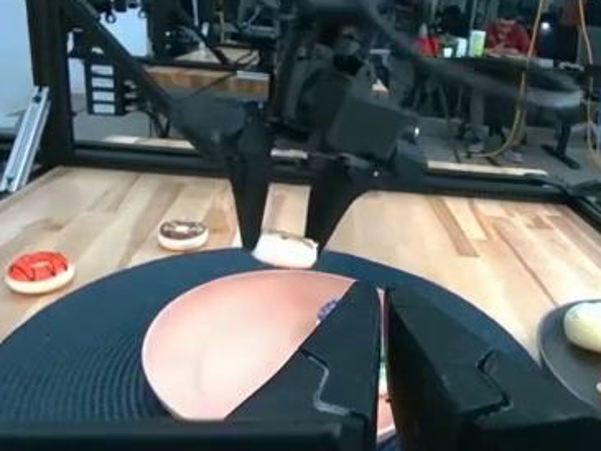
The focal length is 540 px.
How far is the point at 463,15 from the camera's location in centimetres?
365.6

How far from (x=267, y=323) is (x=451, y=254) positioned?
255 mm

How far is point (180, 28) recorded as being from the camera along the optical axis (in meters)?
2.408

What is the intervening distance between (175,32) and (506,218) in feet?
6.861

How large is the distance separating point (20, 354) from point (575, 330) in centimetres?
39.7

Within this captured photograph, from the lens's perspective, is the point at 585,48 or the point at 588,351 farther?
the point at 585,48

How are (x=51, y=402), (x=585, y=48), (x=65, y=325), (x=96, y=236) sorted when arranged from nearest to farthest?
(x=51, y=402) → (x=65, y=325) → (x=96, y=236) → (x=585, y=48)

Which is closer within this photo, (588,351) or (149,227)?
(588,351)

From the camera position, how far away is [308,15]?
0.306m

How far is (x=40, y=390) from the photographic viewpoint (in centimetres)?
34.4

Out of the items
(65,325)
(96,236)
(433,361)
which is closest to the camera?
(433,361)

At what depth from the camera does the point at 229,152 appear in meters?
0.338

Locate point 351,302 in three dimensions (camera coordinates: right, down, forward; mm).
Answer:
(9, 13, 93)

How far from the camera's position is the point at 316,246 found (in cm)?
39.8

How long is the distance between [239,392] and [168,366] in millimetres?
49

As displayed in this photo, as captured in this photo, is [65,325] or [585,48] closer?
[65,325]

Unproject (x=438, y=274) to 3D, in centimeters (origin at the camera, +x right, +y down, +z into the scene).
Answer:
(13.9, 4.9, 52.9)

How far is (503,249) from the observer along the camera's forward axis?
0.595 metres

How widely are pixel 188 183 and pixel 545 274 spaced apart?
0.469m

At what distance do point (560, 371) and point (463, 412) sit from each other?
35.9 centimetres

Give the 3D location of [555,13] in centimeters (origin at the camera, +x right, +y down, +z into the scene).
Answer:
(186.7, -154.7, 375.2)

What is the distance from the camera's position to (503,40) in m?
3.712

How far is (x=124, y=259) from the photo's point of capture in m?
0.525
